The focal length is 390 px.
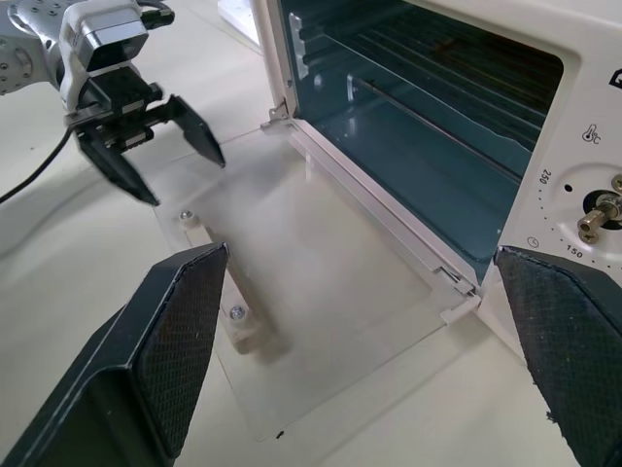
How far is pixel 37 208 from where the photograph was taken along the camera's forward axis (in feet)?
1.285

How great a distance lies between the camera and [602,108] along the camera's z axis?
11.8 cm

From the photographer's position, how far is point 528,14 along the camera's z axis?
0.140 metres

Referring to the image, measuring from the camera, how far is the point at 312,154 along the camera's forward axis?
37.6 cm

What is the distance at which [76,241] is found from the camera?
354 millimetres

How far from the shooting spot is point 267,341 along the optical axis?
268 millimetres

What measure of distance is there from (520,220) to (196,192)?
0.295m

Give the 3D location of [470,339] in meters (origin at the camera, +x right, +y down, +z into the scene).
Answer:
(0.106, 0.068, 0.246)

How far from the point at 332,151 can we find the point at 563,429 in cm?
31.7

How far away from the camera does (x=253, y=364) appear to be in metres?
0.258

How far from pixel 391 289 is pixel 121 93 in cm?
24.4

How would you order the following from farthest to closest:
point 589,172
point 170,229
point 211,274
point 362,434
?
1. point 170,229
2. point 362,434
3. point 589,172
4. point 211,274

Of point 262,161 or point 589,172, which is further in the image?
point 262,161

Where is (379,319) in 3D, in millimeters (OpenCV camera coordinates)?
(51, 60, 266)

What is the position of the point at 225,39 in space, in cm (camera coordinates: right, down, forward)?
(-12.3, -29.8, 58.6)

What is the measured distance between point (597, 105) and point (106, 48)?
0.870 ft

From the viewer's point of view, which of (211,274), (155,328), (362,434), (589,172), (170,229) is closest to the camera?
(155,328)

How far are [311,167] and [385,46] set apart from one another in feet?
0.410

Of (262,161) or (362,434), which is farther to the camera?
(262,161)

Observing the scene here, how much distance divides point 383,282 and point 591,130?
178mm

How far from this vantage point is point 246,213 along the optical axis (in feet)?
1.153

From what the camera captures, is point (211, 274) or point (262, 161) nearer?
point (211, 274)

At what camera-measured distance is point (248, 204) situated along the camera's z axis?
35.9 centimetres
